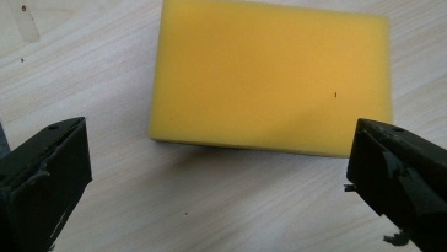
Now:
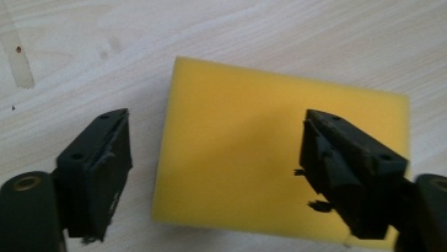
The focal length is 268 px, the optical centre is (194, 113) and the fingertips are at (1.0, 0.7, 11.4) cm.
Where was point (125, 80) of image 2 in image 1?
[123, 29]
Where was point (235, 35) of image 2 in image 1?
out of view
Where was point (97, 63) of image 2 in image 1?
[96, 16]
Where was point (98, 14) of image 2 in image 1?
out of view
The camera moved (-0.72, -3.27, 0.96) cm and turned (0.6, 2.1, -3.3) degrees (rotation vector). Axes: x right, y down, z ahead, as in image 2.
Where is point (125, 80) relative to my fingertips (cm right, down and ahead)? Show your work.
In image 1: (123, 29)
Lens distortion: small
Corrected for the turn = (123, 29) rotated by (-0.6, -2.1, 3.3) degrees = (118, 27)
Parallax in y = 27 - 80 = -53 px
Pixels from centre = 27 - 113 = -86 px
Depth = (focal length * move down - pixels from centre * move ahead) / parallax = (268 * (-3.27) - (-86) * 0.96) / (-53) = (-876.36 - (-82.56)) / (-53) = -793.8 / (-53) = 15.0 cm
Right of the camera = (x - centre x) * depth / focal length = (125 - 194) * 15.0 / 268 = -3.9 cm
Down from the camera = (y - centre y) * depth / focal length = (80 - 113) * 15.0 / 268 = -1.8 cm
From the fingertips = (right, down, depth) - fingertips = (-3.9, -1.8, 15.0) - (1.0, 0.7, 11.4) = (-4.9, -2.5, 3.6) cm
Would the fingertips close on that exact spot? no
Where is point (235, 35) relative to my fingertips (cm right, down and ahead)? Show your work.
In image 1: out of view, so can't triangulate
Depth by eye: about 16.0 cm
Right of the camera = (x - centre x) * depth / focal length = (235 - 194) * 16.0 / 268 = 2.4 cm
Down from the camera = (y - centre y) * depth / focal length = (35 - 113) * 16.0 / 268 = -4.7 cm
From the fingertips = (right, down, depth) - fingertips = (2.4, -4.7, 16.0) - (1.0, 0.7, 11.4) = (1.4, -5.4, 4.6) cm
Would the fingertips close on that exact spot? no
